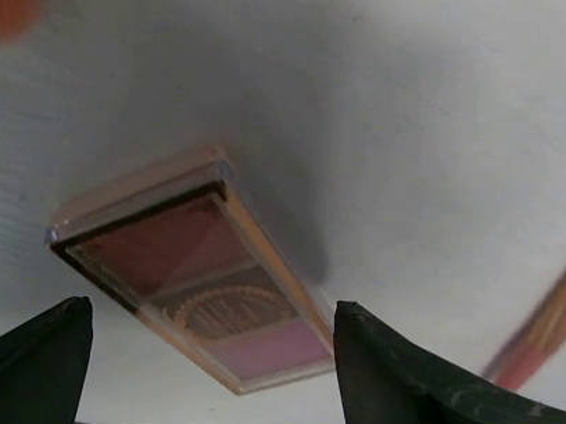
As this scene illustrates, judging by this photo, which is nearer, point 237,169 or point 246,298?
point 237,169

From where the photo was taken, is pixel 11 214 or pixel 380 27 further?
pixel 11 214

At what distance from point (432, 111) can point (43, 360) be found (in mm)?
96

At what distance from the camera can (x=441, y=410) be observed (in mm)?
75

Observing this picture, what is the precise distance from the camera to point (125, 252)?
13.0 centimetres

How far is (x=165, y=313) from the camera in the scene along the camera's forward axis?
6.05 inches

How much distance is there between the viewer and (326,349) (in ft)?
0.594

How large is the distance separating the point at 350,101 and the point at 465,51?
0.023 m

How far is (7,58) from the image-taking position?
9.4 centimetres

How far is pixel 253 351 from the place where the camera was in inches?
6.96

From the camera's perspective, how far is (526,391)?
24.9cm

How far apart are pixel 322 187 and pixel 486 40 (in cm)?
4.6

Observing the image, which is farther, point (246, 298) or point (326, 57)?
point (246, 298)

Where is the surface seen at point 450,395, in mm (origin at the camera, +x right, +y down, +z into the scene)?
(25, 28, 83)

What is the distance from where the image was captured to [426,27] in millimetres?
103

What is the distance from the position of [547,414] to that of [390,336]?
4.2cm

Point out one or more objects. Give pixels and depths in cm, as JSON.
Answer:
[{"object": "pink-brown palette", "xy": [192, 273], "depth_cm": 14.0}]

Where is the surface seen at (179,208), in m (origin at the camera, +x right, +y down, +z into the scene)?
(-0.023, -0.001, 0.120)
